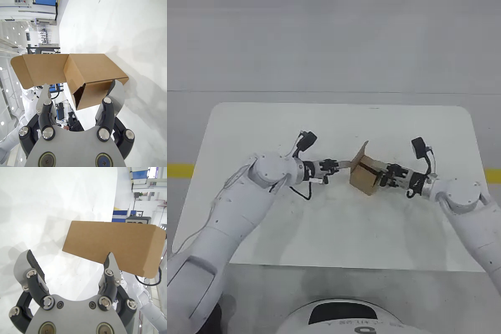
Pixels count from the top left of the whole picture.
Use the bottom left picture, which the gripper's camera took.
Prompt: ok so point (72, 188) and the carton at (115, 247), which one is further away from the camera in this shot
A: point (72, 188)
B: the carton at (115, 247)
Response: A

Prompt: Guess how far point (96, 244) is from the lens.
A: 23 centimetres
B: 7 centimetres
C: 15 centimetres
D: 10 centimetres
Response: C

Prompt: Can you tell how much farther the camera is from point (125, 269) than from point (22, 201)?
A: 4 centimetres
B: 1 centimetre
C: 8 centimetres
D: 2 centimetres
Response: A

